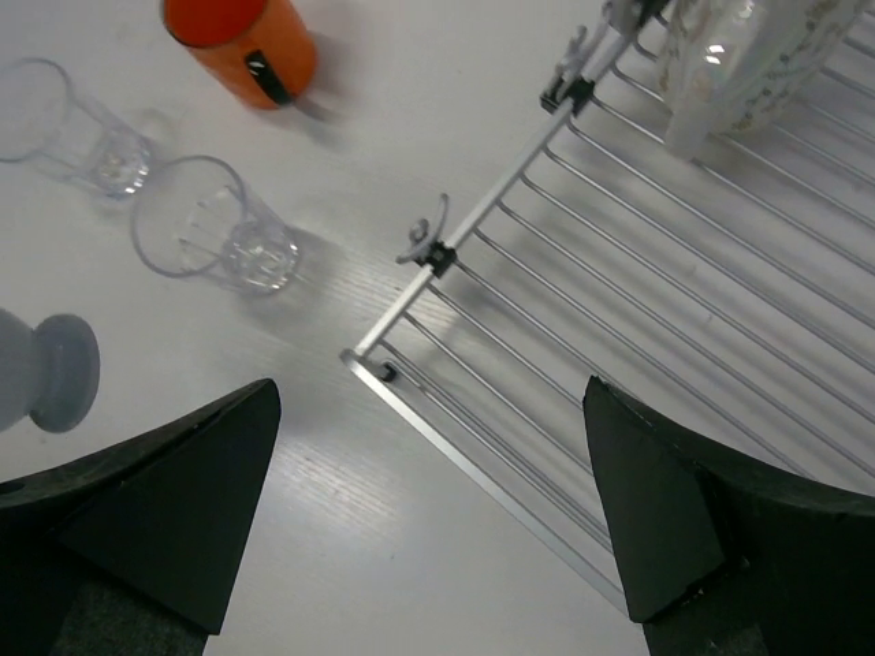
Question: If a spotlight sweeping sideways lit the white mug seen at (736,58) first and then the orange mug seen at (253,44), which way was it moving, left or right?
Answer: left

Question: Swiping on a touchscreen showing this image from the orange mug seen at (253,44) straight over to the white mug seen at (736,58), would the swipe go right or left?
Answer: right

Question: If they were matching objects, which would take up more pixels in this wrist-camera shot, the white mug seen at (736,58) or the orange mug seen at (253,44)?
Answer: the white mug

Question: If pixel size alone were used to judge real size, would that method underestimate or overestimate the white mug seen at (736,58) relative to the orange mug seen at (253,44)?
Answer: overestimate

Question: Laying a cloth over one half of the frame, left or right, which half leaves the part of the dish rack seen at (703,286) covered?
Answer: right

